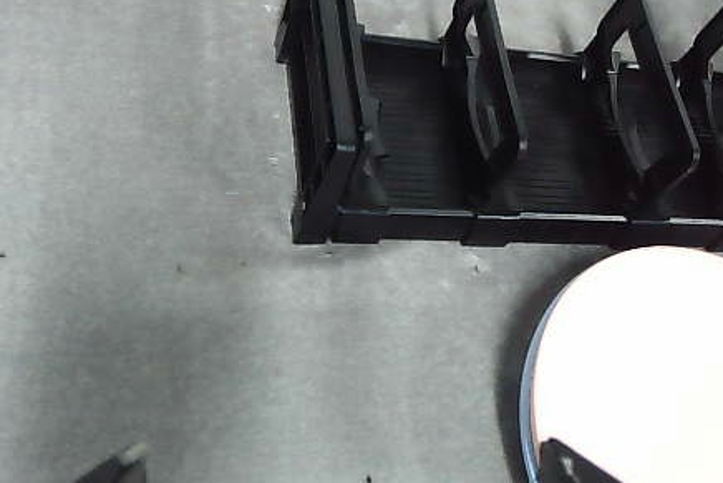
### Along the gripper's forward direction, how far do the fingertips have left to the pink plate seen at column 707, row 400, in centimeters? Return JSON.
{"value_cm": 22.4}

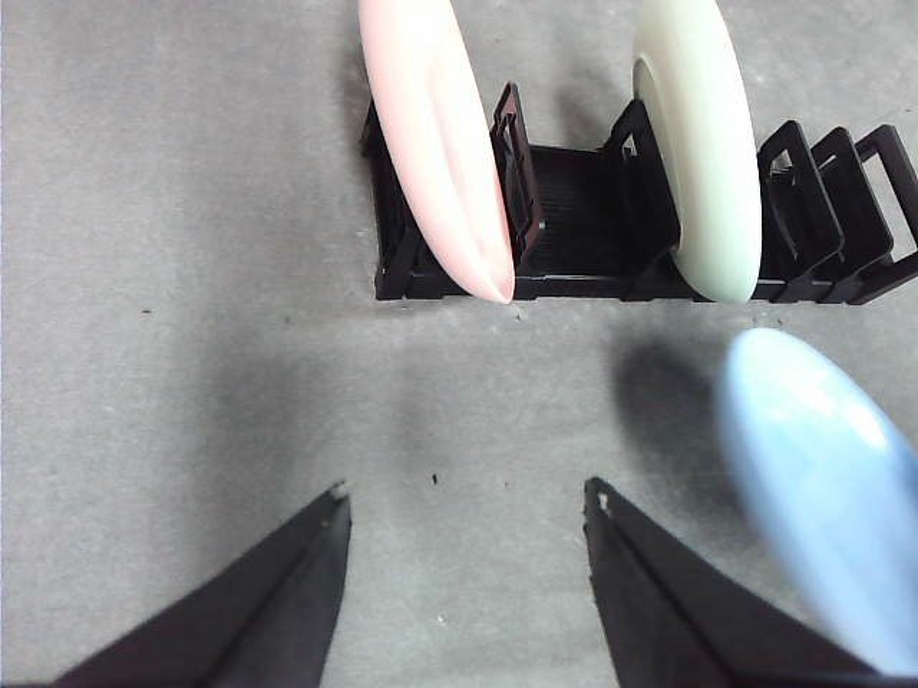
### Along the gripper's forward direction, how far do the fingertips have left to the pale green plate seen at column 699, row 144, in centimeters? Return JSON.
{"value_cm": 22.7}

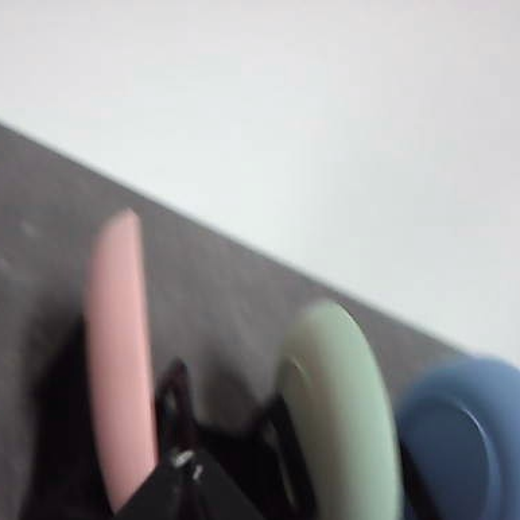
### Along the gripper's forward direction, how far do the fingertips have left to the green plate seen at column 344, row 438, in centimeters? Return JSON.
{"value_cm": 20.0}

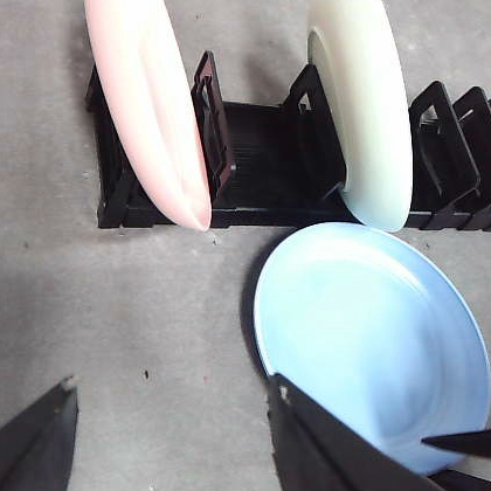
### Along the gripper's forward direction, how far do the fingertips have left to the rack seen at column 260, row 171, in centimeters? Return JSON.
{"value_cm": 35.1}

